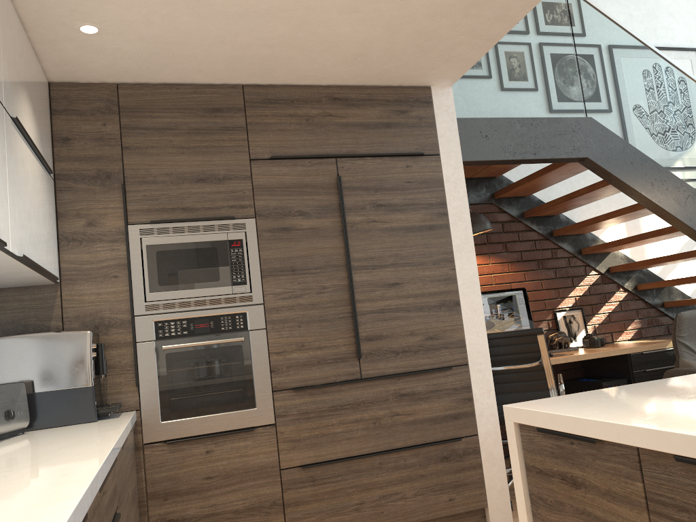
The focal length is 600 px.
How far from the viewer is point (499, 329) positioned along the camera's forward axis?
15.1 feet

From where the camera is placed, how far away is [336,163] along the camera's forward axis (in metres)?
3.15

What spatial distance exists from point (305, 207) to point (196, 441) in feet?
4.05

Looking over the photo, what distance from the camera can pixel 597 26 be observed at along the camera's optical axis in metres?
4.03

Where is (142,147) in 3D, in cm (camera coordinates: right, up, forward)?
(-98, 54, 289)

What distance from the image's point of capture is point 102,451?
1.59 meters

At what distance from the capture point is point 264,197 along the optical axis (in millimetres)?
3015

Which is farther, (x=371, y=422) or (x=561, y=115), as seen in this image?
(x=561, y=115)

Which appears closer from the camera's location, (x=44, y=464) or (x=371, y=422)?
(x=44, y=464)

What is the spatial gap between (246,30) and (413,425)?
2030mm

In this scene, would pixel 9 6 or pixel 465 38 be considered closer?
pixel 9 6

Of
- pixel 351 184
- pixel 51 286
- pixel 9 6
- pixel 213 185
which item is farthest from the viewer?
pixel 351 184

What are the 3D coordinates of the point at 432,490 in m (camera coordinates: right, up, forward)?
(0.43, -1.15, 3.03)

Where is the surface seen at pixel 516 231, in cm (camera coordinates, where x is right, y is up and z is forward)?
(140, 24, 498)

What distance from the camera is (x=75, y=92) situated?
9.30ft

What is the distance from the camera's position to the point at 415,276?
3.18 metres

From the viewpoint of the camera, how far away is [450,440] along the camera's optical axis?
10.2 feet

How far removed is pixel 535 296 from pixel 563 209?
0.73 meters

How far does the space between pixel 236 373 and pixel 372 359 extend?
2088 mm

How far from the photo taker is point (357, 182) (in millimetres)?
3166

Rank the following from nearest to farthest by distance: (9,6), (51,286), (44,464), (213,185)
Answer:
(44,464) < (9,6) < (51,286) < (213,185)

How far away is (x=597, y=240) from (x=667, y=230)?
95 centimetres

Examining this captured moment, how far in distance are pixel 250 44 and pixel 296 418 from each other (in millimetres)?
1742
